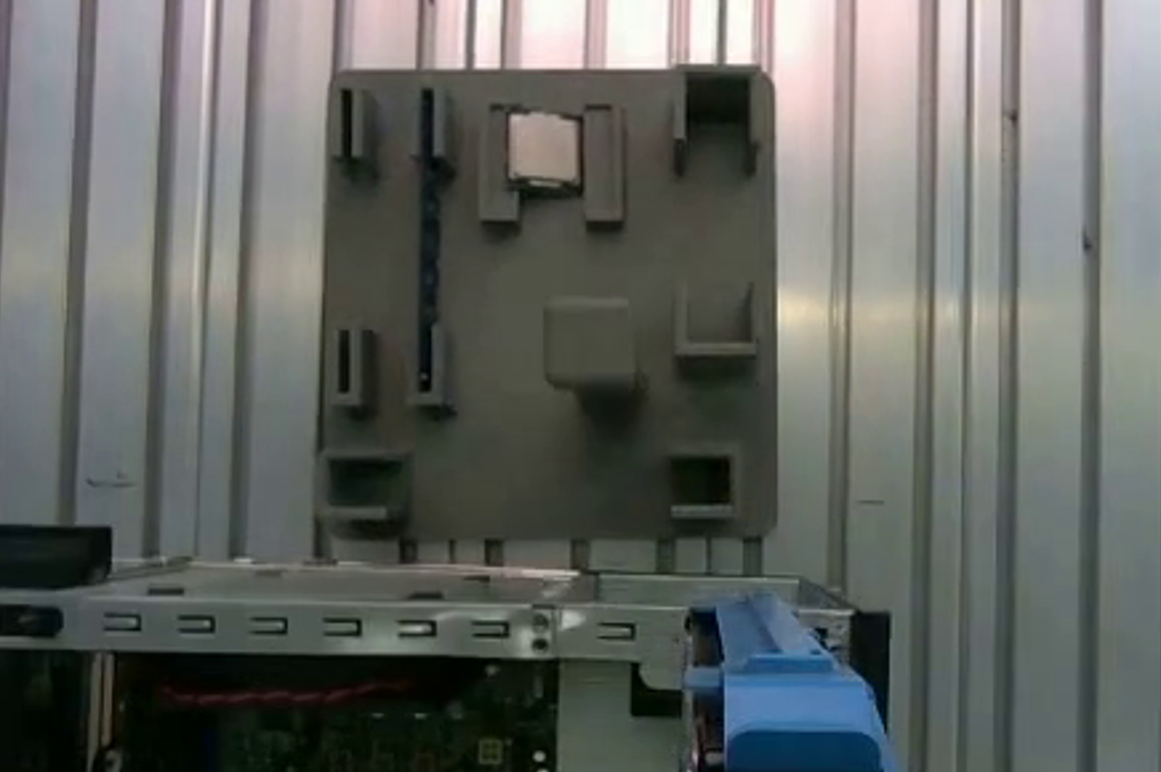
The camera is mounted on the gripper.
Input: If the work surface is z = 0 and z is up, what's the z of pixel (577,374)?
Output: 147 millimeters
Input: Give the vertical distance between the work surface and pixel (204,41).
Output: 0 millimeters
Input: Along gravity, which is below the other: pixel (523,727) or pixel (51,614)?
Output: pixel (523,727)
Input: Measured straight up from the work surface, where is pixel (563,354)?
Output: 147 millimeters
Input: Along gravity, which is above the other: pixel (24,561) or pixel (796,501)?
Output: pixel (24,561)
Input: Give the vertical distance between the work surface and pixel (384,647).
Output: 175 millimeters
